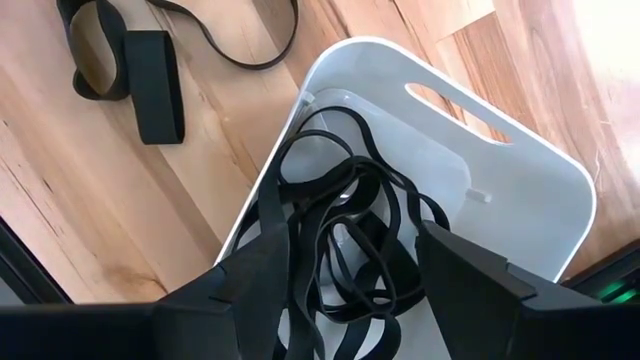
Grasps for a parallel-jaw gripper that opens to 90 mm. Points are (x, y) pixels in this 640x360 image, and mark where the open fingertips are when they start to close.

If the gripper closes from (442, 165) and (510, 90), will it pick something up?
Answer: Yes

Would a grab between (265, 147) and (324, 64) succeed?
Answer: No

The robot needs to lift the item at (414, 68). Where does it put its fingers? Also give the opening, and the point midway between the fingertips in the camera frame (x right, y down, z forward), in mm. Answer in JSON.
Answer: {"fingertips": [[453, 168], [492, 78]], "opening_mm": 46, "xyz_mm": [70, -27, 155]}

